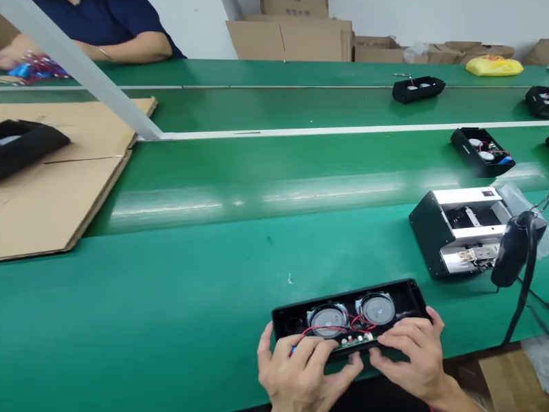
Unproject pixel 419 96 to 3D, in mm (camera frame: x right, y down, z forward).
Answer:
(565, -606, 765)

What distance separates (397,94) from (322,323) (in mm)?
1058

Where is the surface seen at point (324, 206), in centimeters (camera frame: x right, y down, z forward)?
(11.3, 0.0, 51.2)

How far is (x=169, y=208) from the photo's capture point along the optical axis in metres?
0.63

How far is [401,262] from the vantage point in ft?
1.21

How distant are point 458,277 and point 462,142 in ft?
1.74

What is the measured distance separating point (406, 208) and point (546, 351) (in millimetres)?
834

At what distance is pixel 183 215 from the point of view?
0.60 metres

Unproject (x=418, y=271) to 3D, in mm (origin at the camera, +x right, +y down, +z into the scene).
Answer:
(268, 171, 347)

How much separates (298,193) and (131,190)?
1.344 feet

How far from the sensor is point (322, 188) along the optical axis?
0.56m

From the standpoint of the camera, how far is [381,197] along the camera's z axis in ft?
1.61

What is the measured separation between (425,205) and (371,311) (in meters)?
0.25

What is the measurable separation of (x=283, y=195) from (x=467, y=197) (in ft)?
1.37

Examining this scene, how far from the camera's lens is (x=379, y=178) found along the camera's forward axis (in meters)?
0.54

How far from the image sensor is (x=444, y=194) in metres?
0.30

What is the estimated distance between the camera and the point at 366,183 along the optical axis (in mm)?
531

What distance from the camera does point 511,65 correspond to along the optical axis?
0.76m
